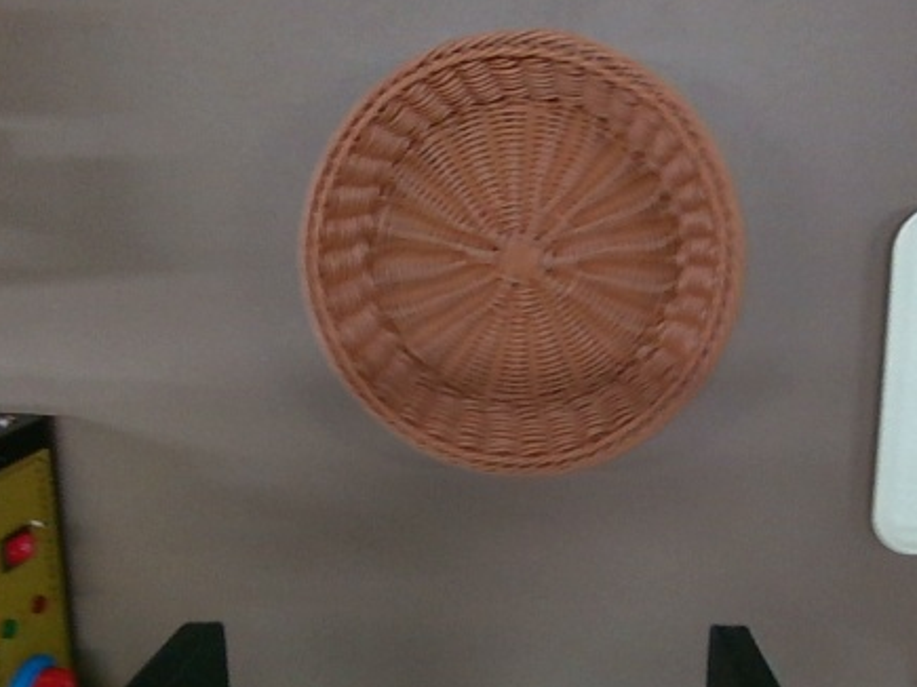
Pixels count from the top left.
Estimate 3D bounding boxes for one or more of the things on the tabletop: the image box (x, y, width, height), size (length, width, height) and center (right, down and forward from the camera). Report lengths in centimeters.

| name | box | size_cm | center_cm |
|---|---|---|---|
| round wicker basket | [301, 32, 443, 440] | [28.2, 28.1, 5.8] | [4.4, -5.7, 56.7] |

